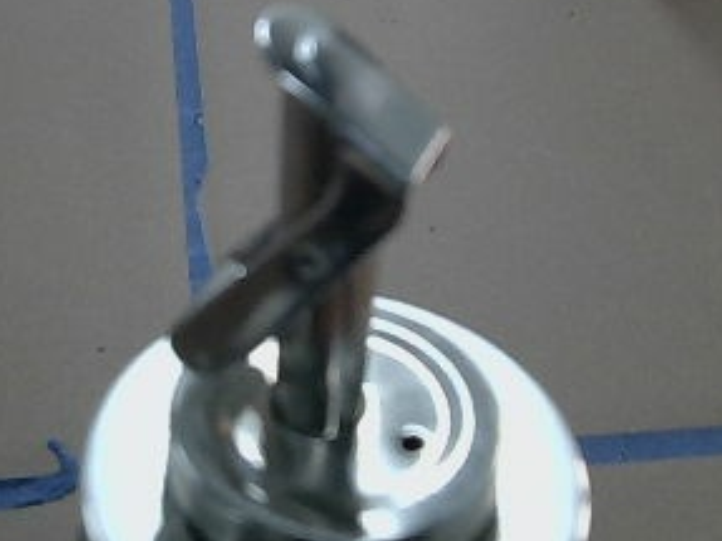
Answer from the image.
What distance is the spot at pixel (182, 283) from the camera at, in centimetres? Roughly 37.7cm.
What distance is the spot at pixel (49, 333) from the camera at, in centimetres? Roughly 35.5cm.
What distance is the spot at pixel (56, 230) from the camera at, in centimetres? Roughly 39.1cm.
